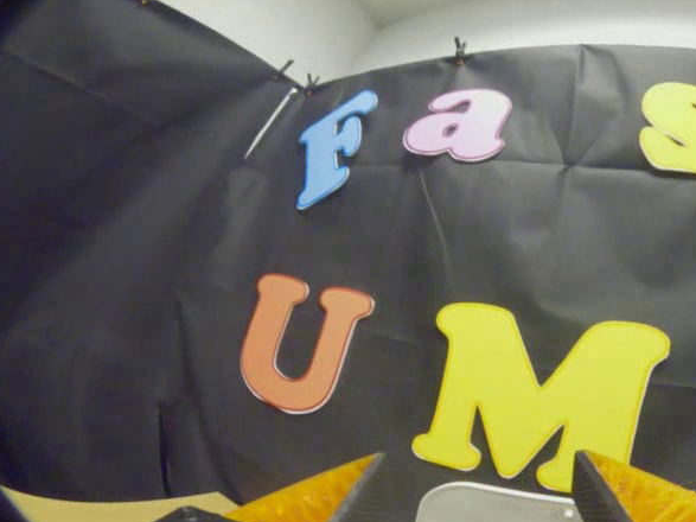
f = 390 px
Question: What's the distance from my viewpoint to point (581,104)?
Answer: Maybe 58.0 cm.

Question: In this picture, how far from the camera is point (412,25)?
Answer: Approximately 169.5 cm.

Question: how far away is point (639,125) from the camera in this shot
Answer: It's 49.2 cm away.

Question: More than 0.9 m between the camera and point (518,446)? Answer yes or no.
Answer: No

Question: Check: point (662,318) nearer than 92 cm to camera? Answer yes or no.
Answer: Yes

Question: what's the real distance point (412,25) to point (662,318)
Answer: Roughly 204.4 cm.

